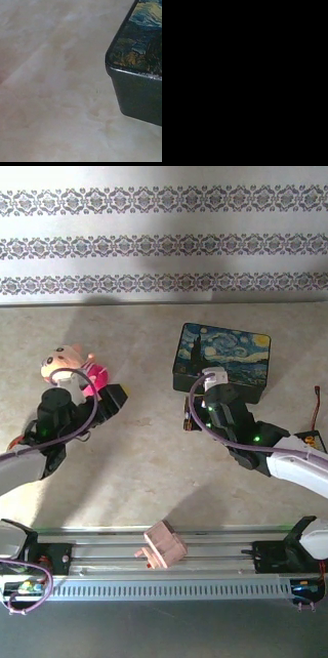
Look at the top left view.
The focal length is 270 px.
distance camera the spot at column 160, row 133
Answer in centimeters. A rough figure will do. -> 27 cm.
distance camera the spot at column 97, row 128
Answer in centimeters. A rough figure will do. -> 29 cm.
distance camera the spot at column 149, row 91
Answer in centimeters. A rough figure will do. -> 23 cm.
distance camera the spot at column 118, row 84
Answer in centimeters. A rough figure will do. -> 24 cm.
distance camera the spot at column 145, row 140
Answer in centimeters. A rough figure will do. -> 27 cm.
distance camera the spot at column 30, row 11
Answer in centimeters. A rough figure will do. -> 46 cm.
